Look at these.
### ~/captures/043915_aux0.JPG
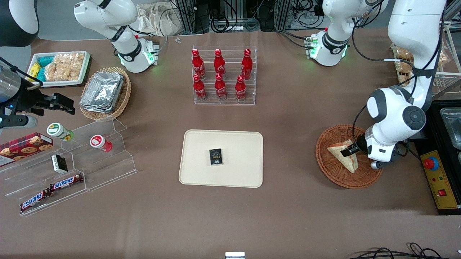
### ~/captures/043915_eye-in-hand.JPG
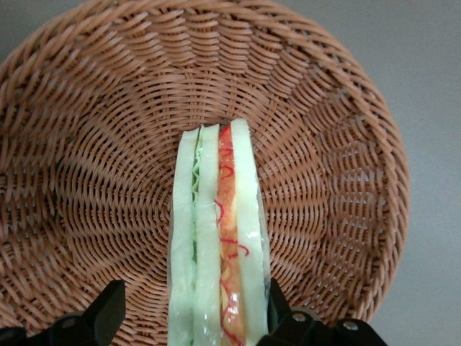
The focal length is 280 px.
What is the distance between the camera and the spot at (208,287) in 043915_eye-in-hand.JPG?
14.6 cm
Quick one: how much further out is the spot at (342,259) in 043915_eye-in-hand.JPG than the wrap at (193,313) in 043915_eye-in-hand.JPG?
7.5 cm
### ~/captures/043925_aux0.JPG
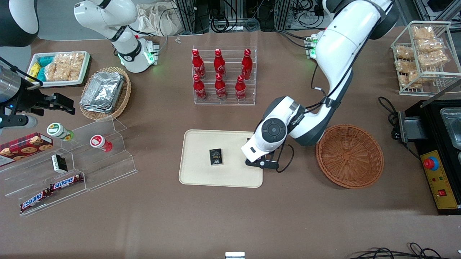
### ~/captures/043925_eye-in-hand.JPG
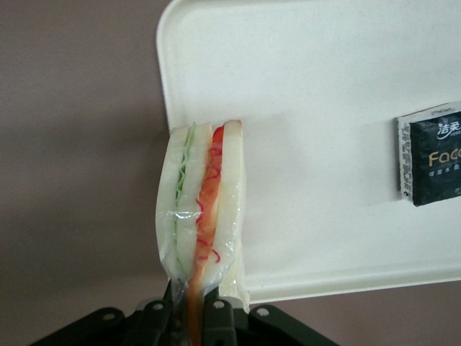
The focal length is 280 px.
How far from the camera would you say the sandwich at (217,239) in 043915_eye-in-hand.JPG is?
15.3 cm
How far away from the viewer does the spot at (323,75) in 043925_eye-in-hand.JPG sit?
21.9 cm
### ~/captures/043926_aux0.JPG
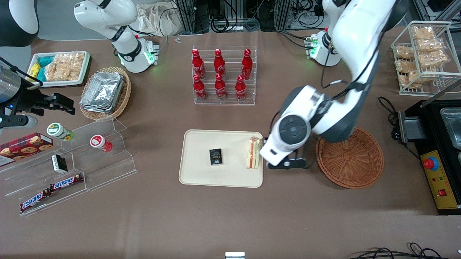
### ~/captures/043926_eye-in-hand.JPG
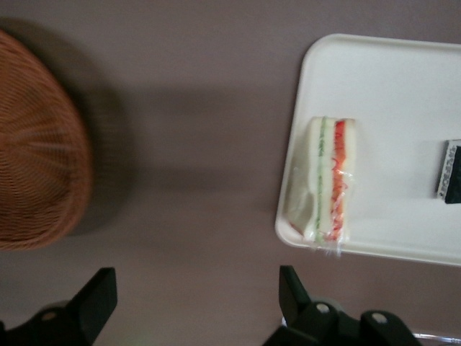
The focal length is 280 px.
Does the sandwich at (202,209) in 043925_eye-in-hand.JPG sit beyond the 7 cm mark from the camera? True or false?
true
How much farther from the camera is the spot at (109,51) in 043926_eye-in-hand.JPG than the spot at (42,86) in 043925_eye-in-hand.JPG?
11.2 cm
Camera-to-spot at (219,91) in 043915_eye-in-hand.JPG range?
20.5 cm
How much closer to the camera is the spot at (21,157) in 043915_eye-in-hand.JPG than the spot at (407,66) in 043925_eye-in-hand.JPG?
3.4 cm
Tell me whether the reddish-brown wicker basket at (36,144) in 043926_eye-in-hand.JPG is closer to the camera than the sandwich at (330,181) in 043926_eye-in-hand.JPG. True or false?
false
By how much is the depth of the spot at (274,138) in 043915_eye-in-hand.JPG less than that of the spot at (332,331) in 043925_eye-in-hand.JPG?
9.3 cm
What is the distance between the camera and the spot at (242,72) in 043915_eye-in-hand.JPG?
20.0 cm
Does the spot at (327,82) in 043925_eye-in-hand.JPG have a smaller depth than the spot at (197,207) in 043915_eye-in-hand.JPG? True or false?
false
